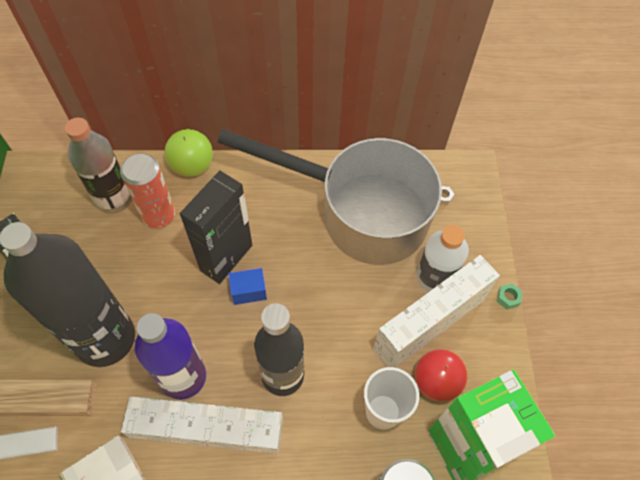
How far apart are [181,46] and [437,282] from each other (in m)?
0.67

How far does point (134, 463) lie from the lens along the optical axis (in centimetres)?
80.7

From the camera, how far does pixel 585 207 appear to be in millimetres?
1727

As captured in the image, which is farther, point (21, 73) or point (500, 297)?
point (21, 73)

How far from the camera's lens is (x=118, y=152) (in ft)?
3.45

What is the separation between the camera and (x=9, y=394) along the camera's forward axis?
2.760 ft

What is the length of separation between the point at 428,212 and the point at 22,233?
592 millimetres

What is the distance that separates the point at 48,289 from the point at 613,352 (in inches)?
52.96

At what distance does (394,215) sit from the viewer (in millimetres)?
1000

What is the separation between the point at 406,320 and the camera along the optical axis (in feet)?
2.70

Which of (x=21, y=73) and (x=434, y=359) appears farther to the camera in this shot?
(x=21, y=73)

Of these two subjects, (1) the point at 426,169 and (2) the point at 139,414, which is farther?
(1) the point at 426,169

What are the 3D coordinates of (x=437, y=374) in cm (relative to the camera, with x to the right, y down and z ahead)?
(15.3, 17.5, 82.3)

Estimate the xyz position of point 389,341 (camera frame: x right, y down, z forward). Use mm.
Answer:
(90, 131, 813)

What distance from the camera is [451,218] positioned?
1004 millimetres

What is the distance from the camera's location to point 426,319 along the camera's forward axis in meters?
0.82

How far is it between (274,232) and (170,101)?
50.3 centimetres
